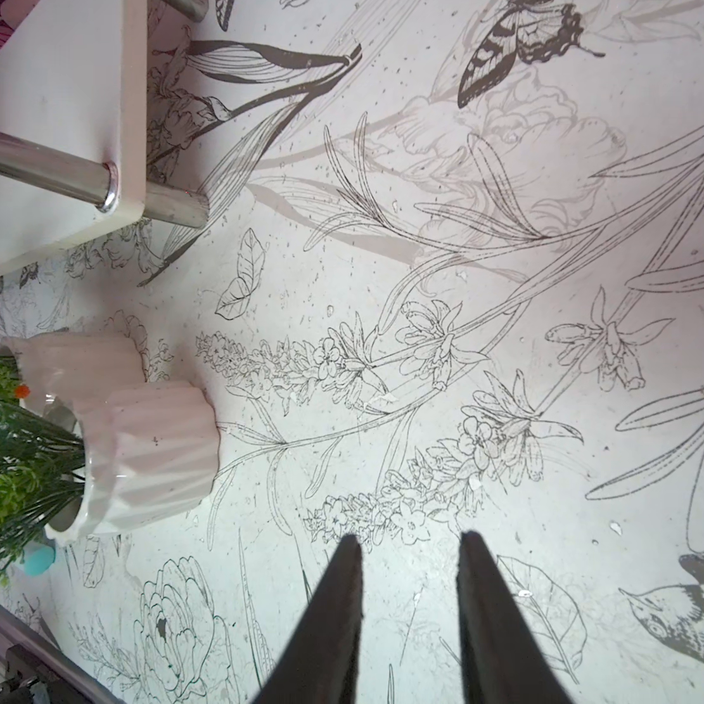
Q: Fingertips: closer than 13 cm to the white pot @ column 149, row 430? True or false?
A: false
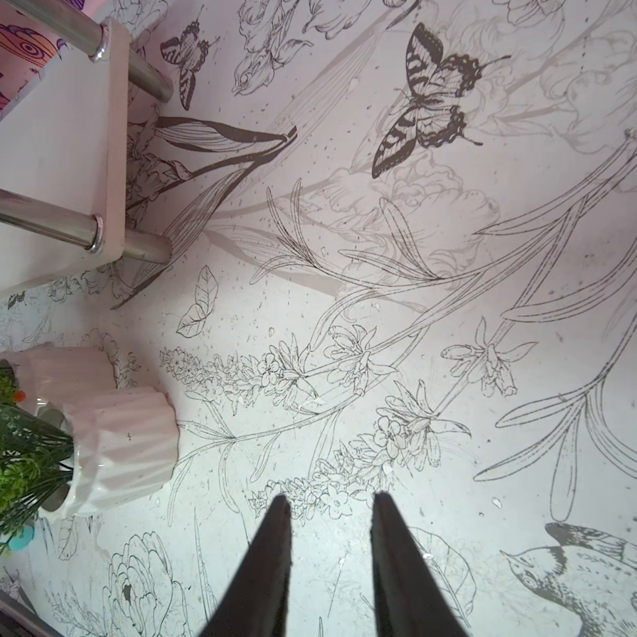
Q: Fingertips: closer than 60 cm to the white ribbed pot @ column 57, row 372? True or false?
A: true
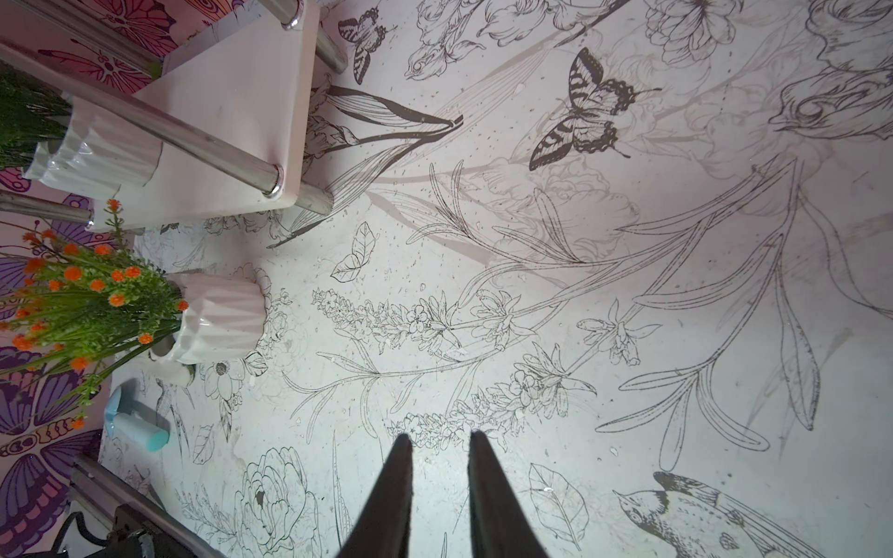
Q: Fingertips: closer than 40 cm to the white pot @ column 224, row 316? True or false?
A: true
